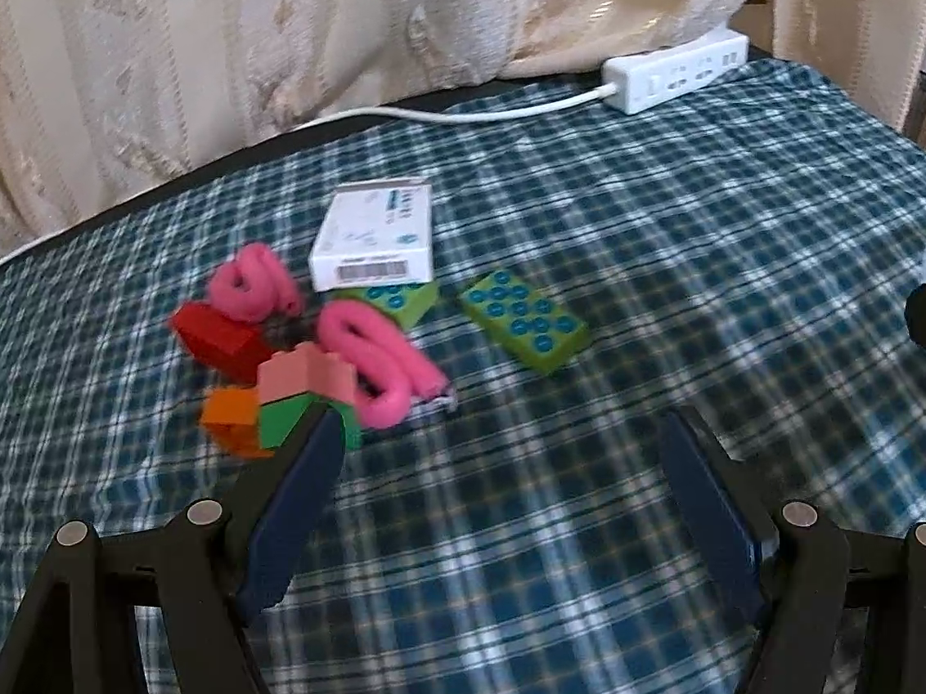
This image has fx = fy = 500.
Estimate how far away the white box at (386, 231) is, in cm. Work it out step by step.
Actual size: about 6.5 cm
Edges: (315, 238), (432, 228)
Size in the image = sqrt((432 - 315)^2 + (238 - 228)^2) = 117 px
Distance from the camera = focal length * actual size / size in the image = 500 * 6.5 / 117 = 27.8 cm
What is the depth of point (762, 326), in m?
0.23
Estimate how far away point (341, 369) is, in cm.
20.8
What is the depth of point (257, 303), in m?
0.23
